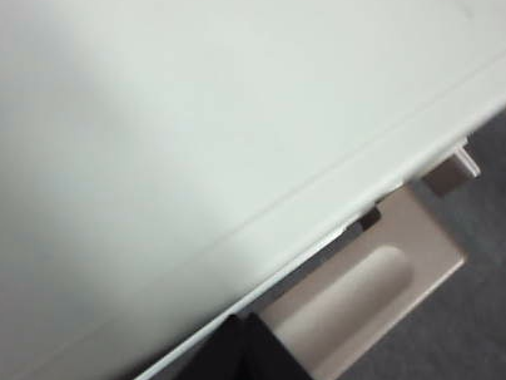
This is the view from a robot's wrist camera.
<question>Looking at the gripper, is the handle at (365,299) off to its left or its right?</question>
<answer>Right.</answer>
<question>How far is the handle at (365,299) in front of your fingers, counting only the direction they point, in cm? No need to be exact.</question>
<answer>1 cm.</answer>
